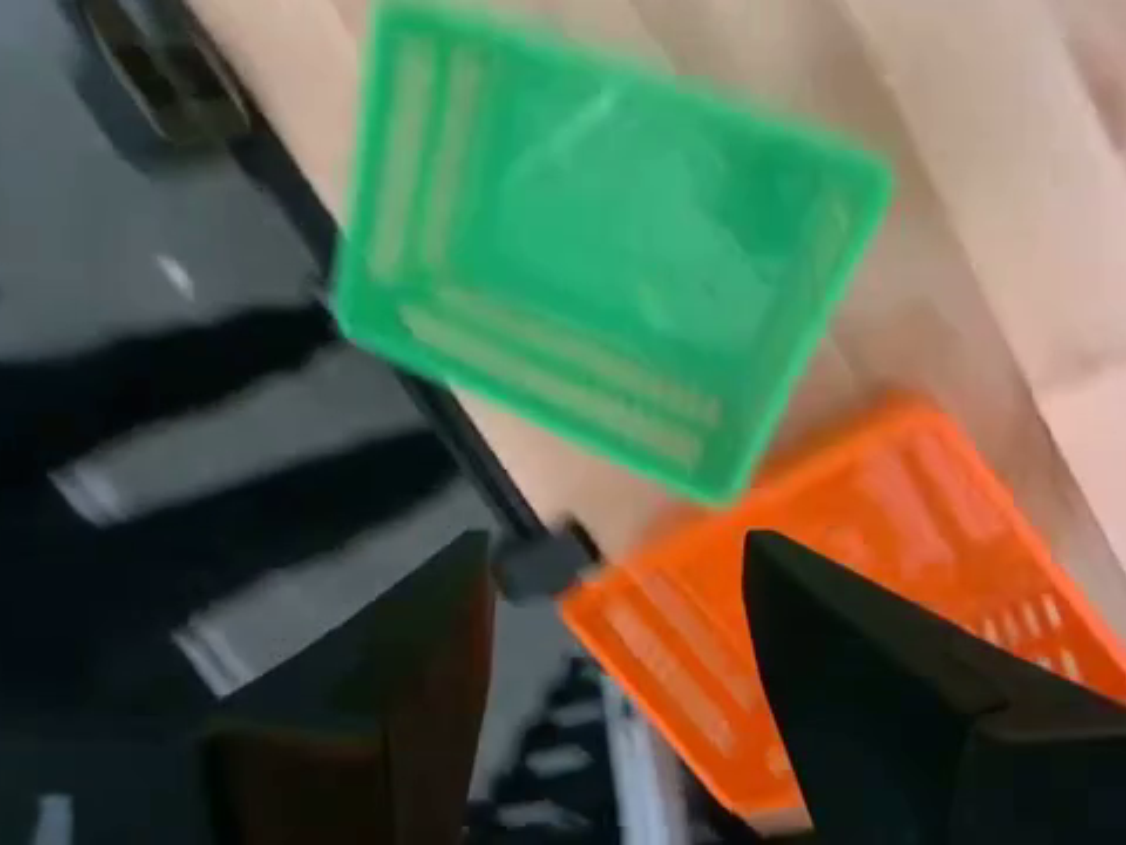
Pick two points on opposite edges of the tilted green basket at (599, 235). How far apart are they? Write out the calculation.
Physical size ≈ 15.0 cm
Opposite edges: (358, 134), (817, 341)
Apparent size = √((817 − 358)² + (341 − 134)²) = 504 px
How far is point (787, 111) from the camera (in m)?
0.236
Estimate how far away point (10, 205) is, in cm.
137.7
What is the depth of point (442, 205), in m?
0.279
